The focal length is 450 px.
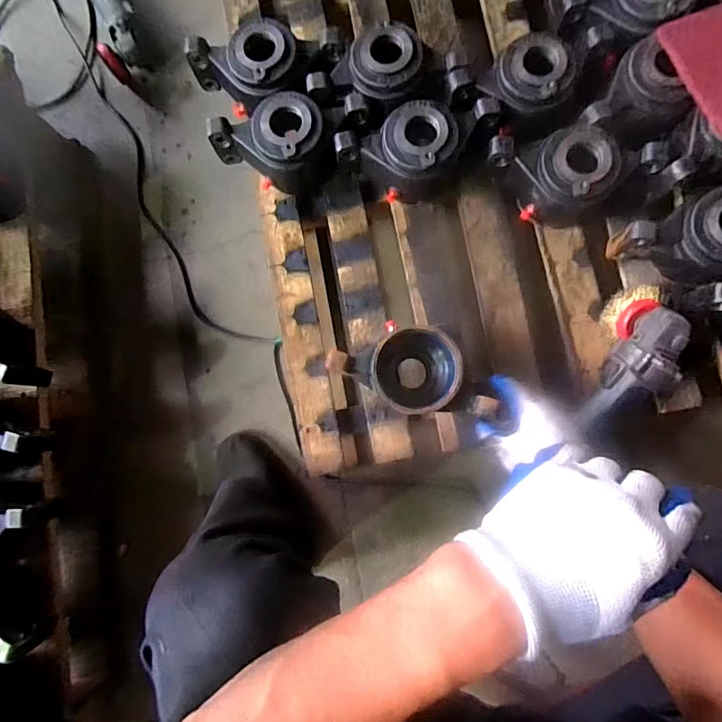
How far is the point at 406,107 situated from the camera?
0.614 meters

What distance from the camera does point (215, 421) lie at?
77.2cm

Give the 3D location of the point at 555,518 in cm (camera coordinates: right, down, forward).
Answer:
(11.5, 9.5, 26.9)

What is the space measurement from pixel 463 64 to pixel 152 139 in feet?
1.909

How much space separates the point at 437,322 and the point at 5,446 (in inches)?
24.12

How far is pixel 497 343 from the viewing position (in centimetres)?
67.9

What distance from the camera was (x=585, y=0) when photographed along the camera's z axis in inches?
25.33

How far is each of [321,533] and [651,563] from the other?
1.882 ft

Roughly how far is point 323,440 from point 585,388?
15.26 inches

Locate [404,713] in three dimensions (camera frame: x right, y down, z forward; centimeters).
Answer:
(2.2, 18.5, 23.3)

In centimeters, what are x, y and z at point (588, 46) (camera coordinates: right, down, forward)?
(31.8, -44.1, 64.4)

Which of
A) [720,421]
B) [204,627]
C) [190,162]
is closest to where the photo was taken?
[204,627]

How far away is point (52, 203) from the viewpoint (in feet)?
2.536

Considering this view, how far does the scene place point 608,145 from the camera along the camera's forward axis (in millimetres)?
600

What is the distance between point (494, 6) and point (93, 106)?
0.747 meters

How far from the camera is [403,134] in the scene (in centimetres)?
60.9

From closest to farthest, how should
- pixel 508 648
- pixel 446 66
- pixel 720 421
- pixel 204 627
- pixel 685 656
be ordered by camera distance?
pixel 508 648 < pixel 204 627 < pixel 685 656 < pixel 446 66 < pixel 720 421

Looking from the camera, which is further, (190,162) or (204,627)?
(190,162)

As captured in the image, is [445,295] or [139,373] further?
[139,373]

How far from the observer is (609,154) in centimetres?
60.2

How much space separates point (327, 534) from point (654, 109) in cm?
79.4

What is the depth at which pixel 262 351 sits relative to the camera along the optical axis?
30.87 inches

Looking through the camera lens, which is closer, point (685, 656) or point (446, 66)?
point (685, 656)
